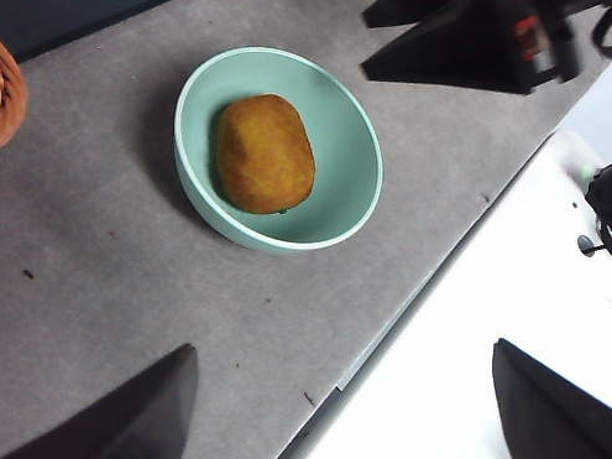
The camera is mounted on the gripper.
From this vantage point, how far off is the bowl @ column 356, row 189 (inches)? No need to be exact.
13 in, roughly.
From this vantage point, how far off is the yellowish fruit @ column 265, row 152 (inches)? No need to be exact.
12 in, roughly.
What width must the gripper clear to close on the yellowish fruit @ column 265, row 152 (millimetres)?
Around 54 mm across.
